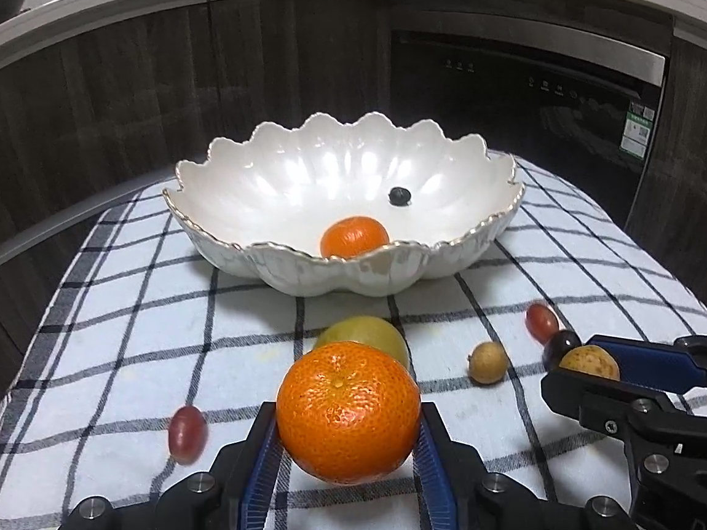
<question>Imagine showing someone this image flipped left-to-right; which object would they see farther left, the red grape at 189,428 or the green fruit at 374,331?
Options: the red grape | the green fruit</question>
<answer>the green fruit</answer>
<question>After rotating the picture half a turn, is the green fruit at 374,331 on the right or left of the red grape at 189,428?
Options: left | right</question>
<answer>left</answer>
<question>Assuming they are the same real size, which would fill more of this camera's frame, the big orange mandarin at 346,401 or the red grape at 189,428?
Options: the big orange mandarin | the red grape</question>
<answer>the big orange mandarin</answer>
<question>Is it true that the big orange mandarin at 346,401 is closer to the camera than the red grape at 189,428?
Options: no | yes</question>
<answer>yes</answer>
